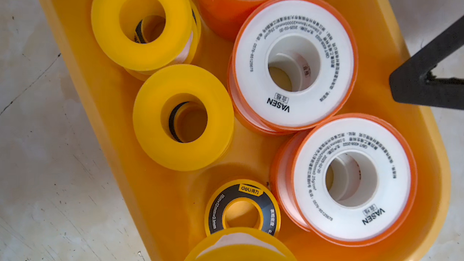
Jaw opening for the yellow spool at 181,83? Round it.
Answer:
6 cm
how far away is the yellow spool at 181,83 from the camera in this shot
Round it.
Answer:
14 cm
